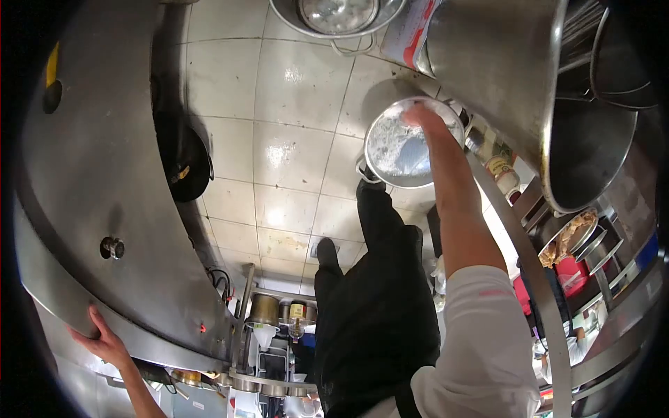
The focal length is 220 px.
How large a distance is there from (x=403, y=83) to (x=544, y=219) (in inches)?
22.77

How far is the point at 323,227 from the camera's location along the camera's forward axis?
1104 mm

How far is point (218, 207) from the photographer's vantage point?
3.288 feet

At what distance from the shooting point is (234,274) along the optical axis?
151.7 centimetres

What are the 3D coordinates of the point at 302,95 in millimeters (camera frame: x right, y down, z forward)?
(-139, -370, 641)

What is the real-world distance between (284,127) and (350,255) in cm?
84.2

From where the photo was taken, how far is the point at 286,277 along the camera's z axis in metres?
1.568

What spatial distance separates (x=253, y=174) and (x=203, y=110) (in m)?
0.357

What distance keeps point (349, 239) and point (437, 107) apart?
0.894m

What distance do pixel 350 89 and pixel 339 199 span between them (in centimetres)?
50.2

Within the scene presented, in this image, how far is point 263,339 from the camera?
114.7cm

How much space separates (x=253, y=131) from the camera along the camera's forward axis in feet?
2.389

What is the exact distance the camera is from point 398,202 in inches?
39.60

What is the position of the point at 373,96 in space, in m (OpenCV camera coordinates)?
(0.097, -0.366, 0.649)

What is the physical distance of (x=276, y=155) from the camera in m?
0.799

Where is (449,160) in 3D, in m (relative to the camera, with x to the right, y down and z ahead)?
(0.166, -0.073, 0.307)

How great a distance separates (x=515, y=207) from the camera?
1.057 ft

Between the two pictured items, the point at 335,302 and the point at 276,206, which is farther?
the point at 276,206

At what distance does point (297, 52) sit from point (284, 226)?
0.843m
